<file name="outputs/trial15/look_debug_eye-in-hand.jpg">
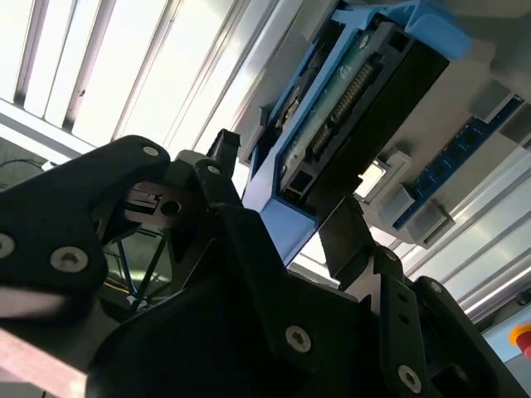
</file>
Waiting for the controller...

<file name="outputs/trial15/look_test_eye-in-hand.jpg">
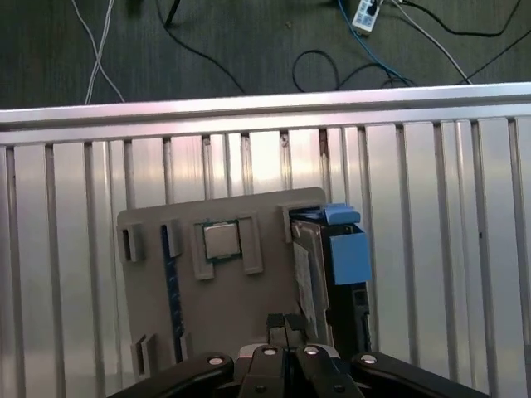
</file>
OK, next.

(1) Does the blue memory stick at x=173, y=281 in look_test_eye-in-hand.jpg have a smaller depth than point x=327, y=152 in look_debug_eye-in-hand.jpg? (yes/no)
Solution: No
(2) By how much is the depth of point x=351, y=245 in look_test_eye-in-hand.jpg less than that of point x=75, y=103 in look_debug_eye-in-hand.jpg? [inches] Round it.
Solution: 4 inches
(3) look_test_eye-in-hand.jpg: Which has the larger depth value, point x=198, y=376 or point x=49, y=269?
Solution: Point x=49, y=269
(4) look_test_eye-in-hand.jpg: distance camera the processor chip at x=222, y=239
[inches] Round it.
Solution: 12 inches
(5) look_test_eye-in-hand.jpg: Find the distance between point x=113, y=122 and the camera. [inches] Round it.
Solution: 13 inches
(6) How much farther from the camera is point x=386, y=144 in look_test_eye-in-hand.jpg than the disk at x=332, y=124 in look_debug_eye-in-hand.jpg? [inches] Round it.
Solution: 9 inches
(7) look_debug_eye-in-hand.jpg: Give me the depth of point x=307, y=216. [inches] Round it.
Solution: 5 inches
